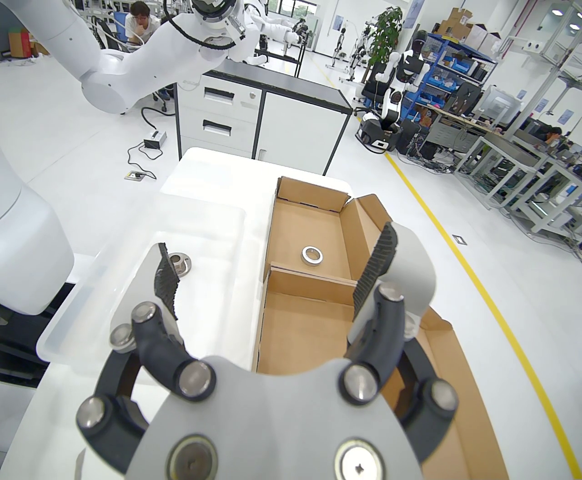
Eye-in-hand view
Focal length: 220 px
Checking: how far is pixel column 230, row 287 from my camera right now?
[A] 79 cm
[B] 42 cm
B
Measure the straight-line distance from pixel column 340, row 336 to pixel column 186, row 360.
[A] 8 cm
[B] 39 cm
[C] 23 cm
[D] 13 cm
B
I'd like to know the distance between pixel column 331, row 131 and pixel column 348, row 62.
[A] 622 cm
[B] 417 cm
A
Distance, pixel column 230, row 287 to pixel column 323, row 314?
[A] 19 cm
[B] 41 cm
[C] 197 cm
[D] 90 cm
A
